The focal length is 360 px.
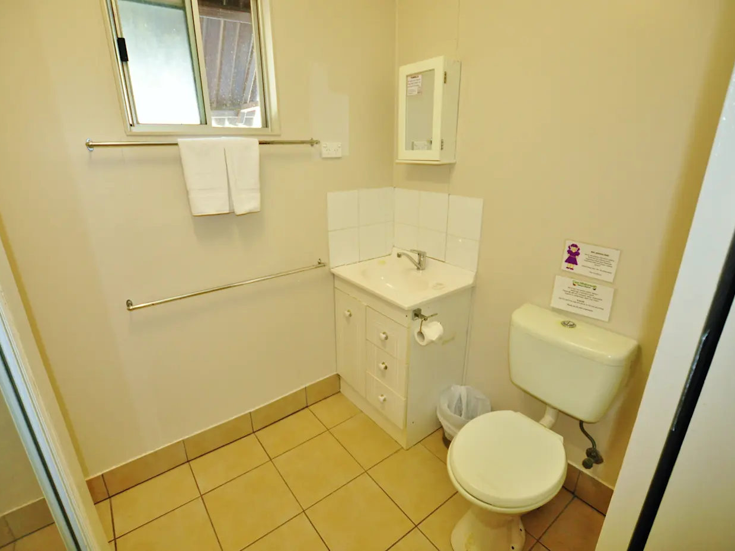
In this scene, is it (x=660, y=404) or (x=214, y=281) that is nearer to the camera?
(x=660, y=404)

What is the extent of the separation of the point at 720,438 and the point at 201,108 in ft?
5.98

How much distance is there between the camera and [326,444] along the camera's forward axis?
1.87 m

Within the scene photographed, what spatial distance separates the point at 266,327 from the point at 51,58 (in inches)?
51.9

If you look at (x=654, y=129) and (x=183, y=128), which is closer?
(x=654, y=129)

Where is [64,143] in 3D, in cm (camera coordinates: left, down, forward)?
(104, -46, 120)

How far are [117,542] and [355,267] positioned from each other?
158 cm

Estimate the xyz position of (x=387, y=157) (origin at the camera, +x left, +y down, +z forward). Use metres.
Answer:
(-0.11, -0.67, 2.04)

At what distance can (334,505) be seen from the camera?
155 cm

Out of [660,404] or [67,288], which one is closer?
[660,404]

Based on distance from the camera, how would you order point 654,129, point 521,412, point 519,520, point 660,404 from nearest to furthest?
point 660,404
point 654,129
point 519,520
point 521,412

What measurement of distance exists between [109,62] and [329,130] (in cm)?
91

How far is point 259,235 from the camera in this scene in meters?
1.70

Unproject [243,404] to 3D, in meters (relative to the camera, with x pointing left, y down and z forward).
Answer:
(0.67, 0.69, 1.89)

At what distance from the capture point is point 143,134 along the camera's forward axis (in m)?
1.33

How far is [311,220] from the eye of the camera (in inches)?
72.7

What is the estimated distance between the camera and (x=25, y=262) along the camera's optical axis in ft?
4.00

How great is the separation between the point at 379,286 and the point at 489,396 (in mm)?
807

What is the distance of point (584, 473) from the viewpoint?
1.55 metres

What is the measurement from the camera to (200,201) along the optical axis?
4.65 feet

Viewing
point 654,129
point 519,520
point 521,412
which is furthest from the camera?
point 521,412

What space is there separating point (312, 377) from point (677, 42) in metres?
2.08

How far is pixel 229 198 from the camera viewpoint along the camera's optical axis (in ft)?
4.86
